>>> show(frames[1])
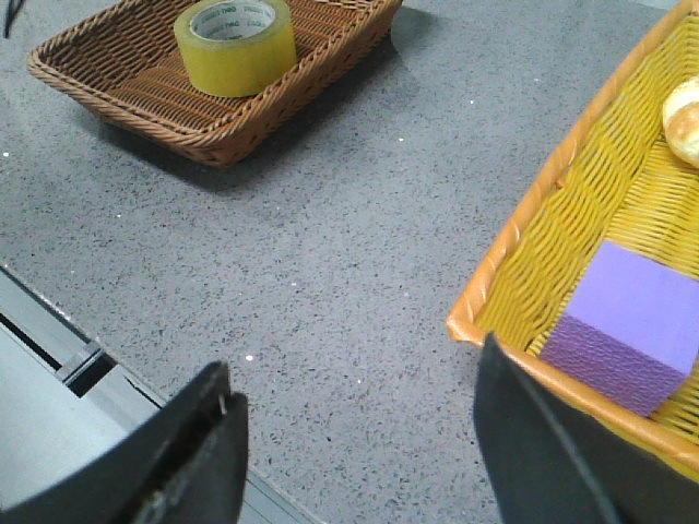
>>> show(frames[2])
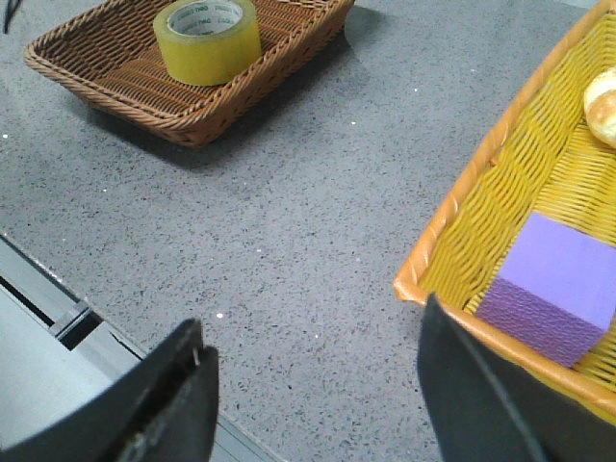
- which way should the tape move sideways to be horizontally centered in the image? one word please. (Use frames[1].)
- Right
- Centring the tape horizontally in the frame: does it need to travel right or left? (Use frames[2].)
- Right
